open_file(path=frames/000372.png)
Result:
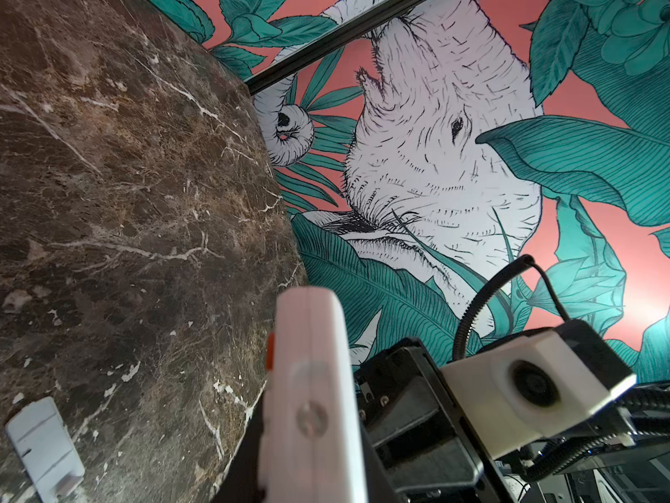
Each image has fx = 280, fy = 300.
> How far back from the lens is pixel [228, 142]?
Roughly 21.0 inches from the viewpoint.
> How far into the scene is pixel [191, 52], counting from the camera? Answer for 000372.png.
Estimated at 19.3 inches.
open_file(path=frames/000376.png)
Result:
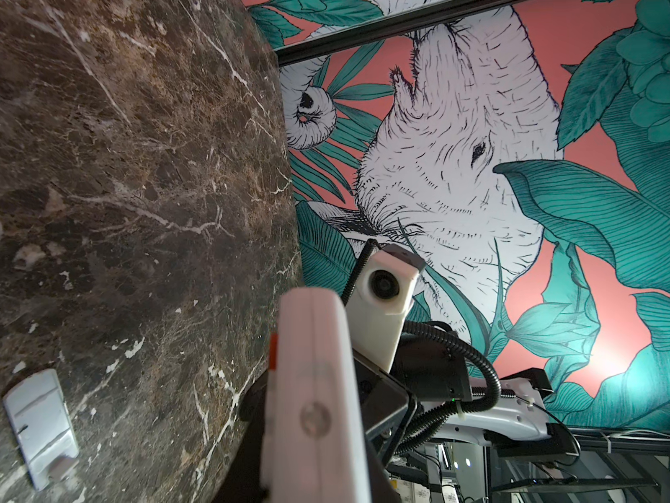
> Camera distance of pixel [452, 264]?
Estimated at 31.1 inches.
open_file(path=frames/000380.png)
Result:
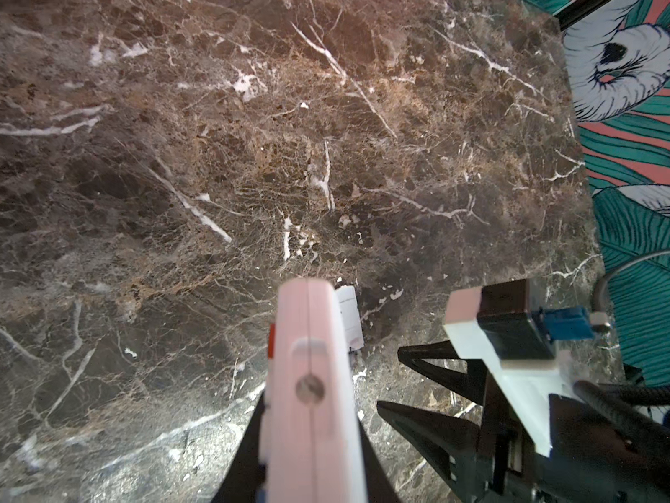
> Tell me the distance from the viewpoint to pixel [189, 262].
The depth is 8.7 inches.
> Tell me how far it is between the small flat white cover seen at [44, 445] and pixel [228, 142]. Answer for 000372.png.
Somewhere around 19.3 inches.
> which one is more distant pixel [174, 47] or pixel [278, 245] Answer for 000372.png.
Pixel [278, 245] is more distant.
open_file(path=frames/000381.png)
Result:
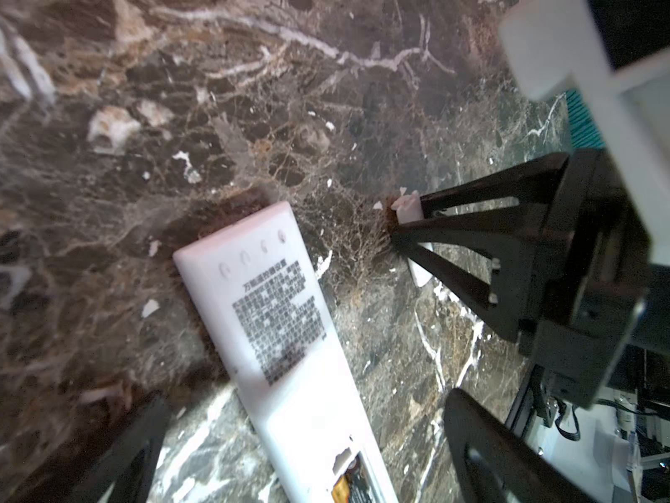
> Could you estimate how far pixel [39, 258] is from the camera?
The camera is 2.9 inches from pixel [39, 258].
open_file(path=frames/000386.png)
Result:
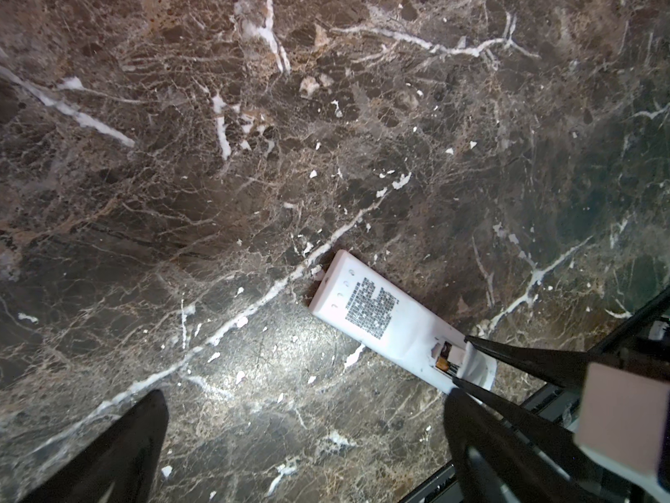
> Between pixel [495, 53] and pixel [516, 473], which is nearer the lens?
Pixel [516, 473] is closest.
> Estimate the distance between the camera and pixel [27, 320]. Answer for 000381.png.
Close to 2.9 inches.
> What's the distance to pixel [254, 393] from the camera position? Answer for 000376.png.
About 6.4 inches.
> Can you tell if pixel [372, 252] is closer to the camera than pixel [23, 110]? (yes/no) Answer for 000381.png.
No
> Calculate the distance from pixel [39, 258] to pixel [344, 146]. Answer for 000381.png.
Approximately 5.5 inches.
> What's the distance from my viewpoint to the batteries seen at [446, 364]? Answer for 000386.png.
I'd say 9.8 inches.
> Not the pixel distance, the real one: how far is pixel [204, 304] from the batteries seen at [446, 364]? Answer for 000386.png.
They're about 7.8 inches apart.
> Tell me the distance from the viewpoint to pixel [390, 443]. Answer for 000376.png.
It's roughly 7.9 inches from the lens.
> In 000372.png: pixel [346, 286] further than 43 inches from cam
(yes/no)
No
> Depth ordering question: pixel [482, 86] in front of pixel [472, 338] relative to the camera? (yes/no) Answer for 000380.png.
No
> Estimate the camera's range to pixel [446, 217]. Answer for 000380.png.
About 15.6 inches.
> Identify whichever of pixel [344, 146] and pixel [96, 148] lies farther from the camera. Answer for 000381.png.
Pixel [344, 146] is further.
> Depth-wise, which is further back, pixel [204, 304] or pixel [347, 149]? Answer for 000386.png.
Probably pixel [347, 149].
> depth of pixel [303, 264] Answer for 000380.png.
Its depth is about 10.9 inches.
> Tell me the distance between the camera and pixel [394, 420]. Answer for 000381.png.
Maybe 7.5 inches.
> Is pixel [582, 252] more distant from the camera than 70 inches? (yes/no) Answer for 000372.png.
No
